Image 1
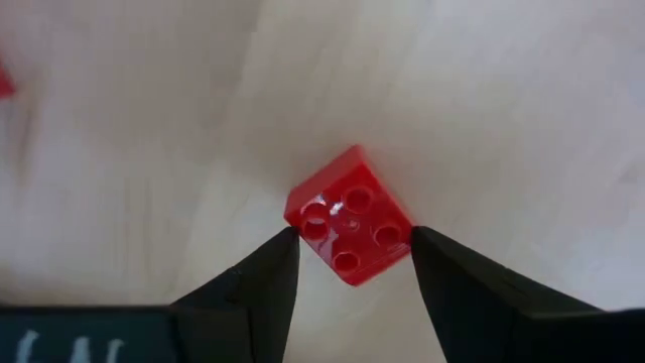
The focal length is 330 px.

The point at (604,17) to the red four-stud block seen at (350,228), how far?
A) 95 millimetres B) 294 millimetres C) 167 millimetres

A

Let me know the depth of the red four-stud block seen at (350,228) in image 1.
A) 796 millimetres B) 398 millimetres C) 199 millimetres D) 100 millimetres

D

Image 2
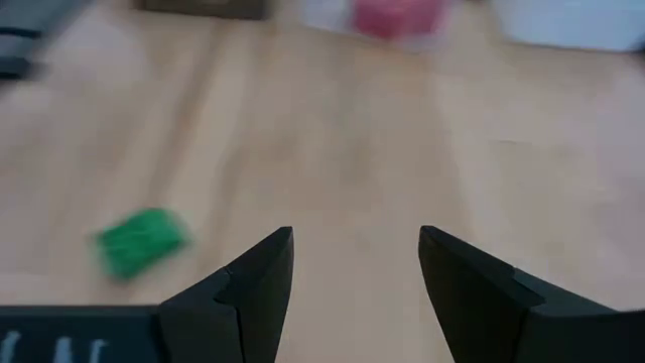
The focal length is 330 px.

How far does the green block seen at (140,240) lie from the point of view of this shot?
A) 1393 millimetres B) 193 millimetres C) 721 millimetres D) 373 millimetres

B

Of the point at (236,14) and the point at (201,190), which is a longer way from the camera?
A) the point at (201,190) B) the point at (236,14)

B

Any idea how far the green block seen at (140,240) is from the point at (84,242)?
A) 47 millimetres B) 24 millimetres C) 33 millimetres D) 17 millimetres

A

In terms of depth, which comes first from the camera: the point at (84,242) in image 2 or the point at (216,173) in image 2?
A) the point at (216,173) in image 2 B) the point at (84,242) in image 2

B

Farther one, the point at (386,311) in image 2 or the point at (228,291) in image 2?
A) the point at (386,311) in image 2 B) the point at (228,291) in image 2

A

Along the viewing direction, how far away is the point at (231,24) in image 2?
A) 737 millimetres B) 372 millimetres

B

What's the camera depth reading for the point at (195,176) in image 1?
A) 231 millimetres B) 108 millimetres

B

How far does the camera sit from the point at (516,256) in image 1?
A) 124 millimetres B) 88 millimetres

A

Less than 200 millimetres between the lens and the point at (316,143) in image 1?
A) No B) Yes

B

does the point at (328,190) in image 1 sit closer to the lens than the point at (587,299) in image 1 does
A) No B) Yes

B

